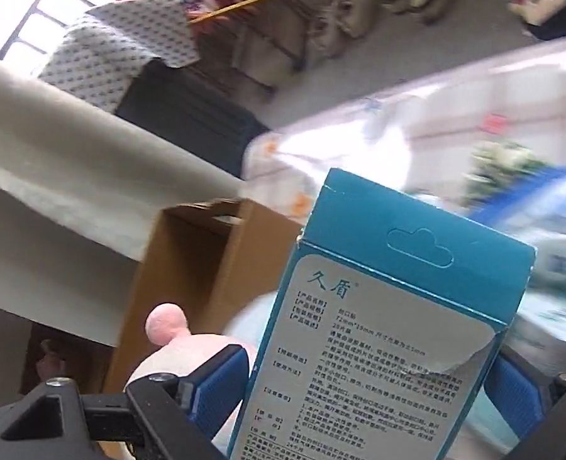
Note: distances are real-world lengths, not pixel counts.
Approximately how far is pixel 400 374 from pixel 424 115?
44.4cm

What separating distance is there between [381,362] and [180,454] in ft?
0.212

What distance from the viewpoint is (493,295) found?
0.346 feet

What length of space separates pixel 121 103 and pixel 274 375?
1.390 meters

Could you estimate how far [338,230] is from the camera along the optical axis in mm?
115

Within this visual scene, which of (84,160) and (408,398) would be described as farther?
(84,160)

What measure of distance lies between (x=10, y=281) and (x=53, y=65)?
670mm

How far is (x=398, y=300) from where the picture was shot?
0.114 meters

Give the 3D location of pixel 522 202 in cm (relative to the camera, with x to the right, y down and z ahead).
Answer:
(17.1, -2.2, 30.5)

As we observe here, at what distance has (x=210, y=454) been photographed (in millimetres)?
69

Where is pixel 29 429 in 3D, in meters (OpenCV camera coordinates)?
(-0.052, 0.038, 0.078)

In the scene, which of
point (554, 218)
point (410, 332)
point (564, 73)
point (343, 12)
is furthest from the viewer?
point (343, 12)

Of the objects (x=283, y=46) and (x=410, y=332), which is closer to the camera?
(x=410, y=332)

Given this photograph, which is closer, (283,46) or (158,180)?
(158,180)

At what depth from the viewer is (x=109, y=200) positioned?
118.5 cm

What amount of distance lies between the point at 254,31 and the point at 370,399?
6.909 ft

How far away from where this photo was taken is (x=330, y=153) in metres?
0.633

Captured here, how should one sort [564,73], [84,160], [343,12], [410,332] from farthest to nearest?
[343,12]
[84,160]
[564,73]
[410,332]

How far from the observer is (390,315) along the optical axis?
115 mm

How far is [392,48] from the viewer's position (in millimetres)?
1368

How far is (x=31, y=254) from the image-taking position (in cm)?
106.1

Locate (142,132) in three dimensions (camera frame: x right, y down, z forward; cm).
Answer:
(-39.1, -26.5, 123.4)

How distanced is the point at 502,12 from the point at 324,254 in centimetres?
123.0
